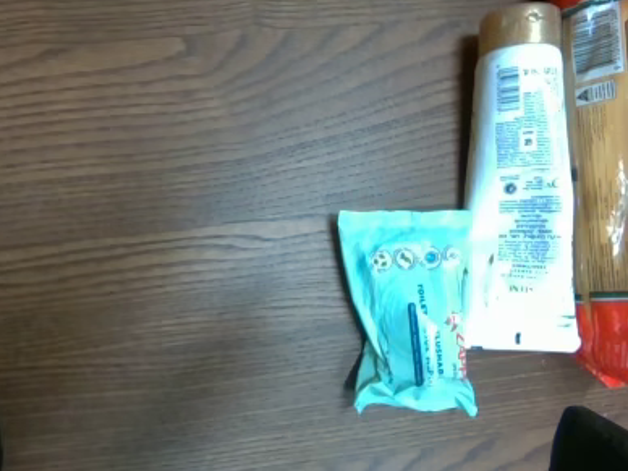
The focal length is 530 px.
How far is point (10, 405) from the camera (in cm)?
31.8
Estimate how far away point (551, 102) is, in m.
0.314
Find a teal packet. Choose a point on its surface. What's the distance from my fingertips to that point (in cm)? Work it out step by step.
Where the fingertips would meet: at (262, 434), depth ≈ 9.5 cm
Teal packet: at (403, 246), depth ≈ 32.7 cm
Forward = object depth - fingertip depth = 32.7 - 9.5 = 23.2 cm
Right of the fingertips ≈ 8.5 cm
Down from the fingertips ≈ -3.5 cm
Distance = sqrt(forward^2 + right^2 + down^2) = sqrt(23.2^2 + 8.5^2 + (-3.5)^2) = 25.0 cm
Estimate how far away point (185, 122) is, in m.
0.334
